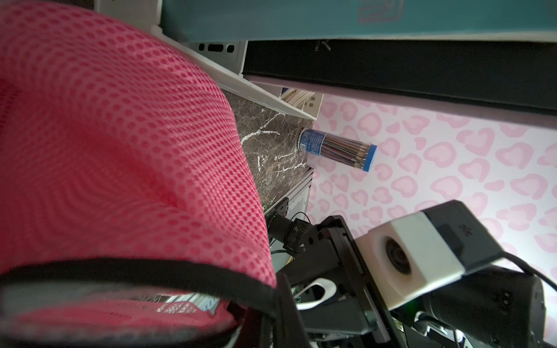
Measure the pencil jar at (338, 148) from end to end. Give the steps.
Actual span ≈ 20.1 cm
Edges: (299, 135), (372, 159)
Span in pixels = sqrt((372 - 299)^2 + (159 - 135)^2) = 77 px
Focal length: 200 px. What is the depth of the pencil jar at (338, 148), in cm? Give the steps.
Depth = focal length * actual span / span in pixels = 200 * 20.1 / 77 = 52.2 cm
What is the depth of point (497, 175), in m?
0.515
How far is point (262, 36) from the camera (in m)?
0.091
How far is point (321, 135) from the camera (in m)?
0.547
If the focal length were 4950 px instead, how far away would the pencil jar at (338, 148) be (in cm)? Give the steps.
Depth = focal length * actual span / span in pixels = 4950 * 20.1 / 77 = 1292.1 cm
